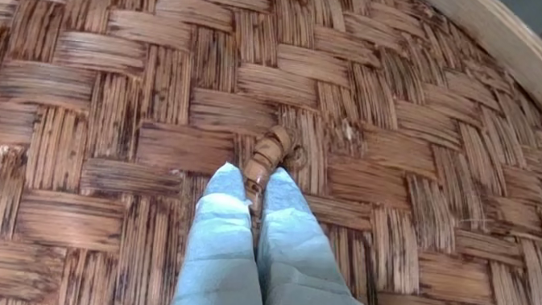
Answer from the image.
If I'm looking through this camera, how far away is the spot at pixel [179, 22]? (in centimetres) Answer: 16.2 centimetres.
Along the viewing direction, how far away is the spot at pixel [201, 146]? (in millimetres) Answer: 139 millimetres.
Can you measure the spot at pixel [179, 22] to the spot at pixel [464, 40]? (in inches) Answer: 4.3 inches.
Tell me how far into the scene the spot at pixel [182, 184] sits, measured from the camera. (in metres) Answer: 0.131 metres.
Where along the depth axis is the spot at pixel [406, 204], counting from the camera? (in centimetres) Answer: 15.2 centimetres.
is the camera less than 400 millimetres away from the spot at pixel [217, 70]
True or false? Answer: True.
